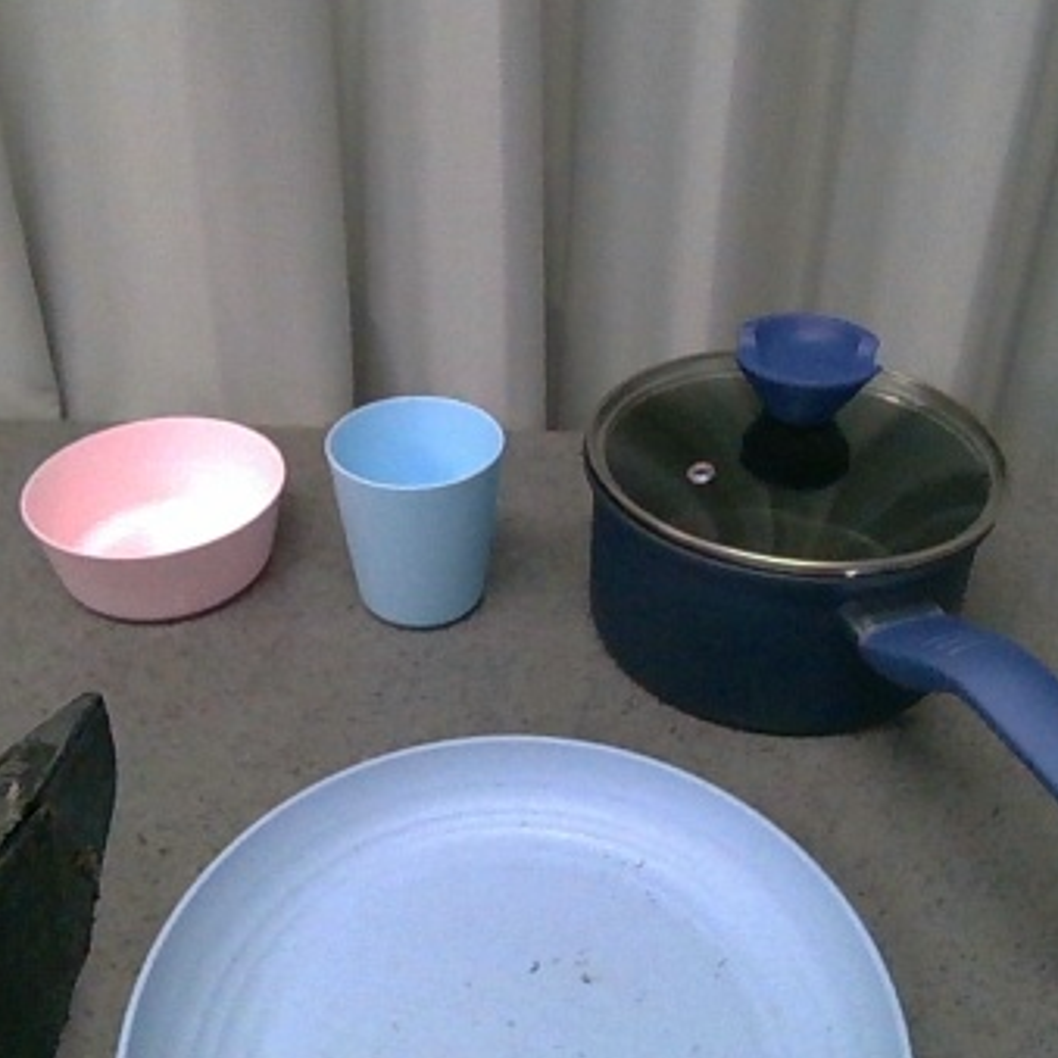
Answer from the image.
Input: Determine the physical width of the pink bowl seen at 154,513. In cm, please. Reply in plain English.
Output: The breadth of the pink bowl seen at 154,513 is about 11.4 cm.
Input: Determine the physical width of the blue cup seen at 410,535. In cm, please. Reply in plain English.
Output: The breadth of the blue cup seen at 410,535 is about 6.5 cm.
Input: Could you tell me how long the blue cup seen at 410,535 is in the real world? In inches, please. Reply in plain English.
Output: The actual length of the blue cup seen at 410,535 is close to 4.1 in.
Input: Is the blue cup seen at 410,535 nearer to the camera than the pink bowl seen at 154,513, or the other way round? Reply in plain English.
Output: In the depth comparison of the pink bowl seen at 154,513 and the blue cup seen at 410,535, the closer one is the blue cup.
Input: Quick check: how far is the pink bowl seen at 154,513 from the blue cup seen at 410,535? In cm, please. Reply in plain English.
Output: The actual distance between the pink bowl seen at 154,513 and the blue cup seen at 410,535 is close to 16.7 cm.
